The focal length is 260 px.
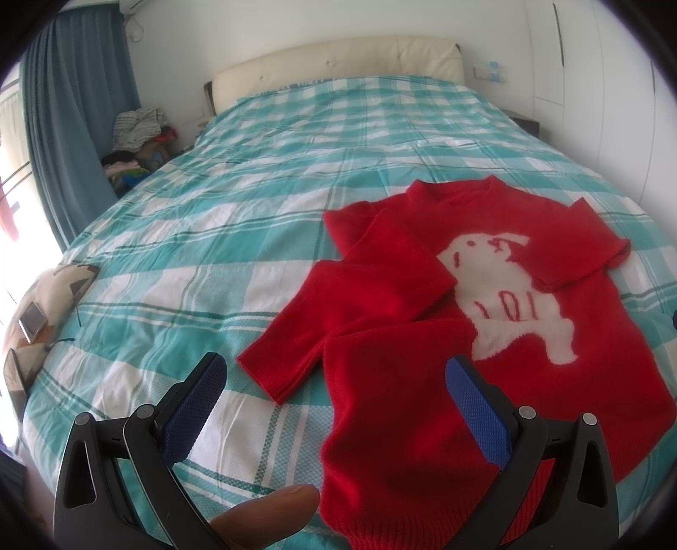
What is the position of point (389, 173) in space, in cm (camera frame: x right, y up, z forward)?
(9.9, 19.6, 43.8)

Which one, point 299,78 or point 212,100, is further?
point 212,100

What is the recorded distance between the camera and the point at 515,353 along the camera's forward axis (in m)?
0.17

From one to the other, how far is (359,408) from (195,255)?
33.0 centimetres

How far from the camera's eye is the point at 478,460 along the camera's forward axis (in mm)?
120

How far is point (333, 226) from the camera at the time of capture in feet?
1.05

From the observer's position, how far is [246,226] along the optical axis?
38.1cm

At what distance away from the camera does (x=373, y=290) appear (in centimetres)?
23.4

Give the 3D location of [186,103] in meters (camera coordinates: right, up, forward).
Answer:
(-1.157, 1.396, 1.450)

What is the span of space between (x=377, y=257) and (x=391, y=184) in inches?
7.89

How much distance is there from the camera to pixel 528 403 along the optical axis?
13.6 centimetres

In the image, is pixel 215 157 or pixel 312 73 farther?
pixel 312 73

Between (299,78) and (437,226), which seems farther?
(299,78)

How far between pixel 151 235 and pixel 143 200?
1.321 feet

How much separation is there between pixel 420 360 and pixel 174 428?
0.514ft

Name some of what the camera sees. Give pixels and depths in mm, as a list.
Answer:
- red sweater [423, 338]: 180 mm

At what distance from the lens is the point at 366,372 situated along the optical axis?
165mm

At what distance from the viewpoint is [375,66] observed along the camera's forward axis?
3.654ft
